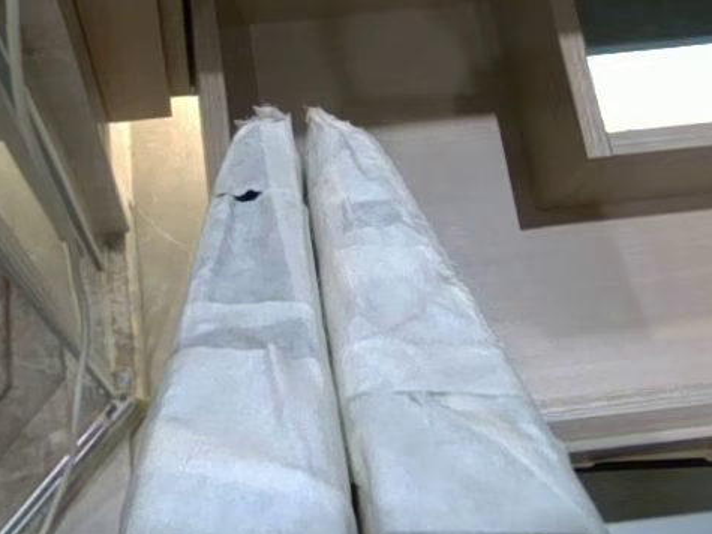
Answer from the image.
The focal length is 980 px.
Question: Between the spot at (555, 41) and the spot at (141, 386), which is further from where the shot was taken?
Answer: spot at (141, 386)

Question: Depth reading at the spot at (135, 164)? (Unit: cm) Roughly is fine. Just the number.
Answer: 103

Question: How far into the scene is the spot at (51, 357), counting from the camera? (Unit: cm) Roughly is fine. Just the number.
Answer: 95

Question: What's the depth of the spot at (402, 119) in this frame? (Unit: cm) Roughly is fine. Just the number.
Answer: 81

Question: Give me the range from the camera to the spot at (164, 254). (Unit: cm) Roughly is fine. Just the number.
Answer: 101

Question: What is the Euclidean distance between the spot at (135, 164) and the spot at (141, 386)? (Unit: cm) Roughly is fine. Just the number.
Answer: 25

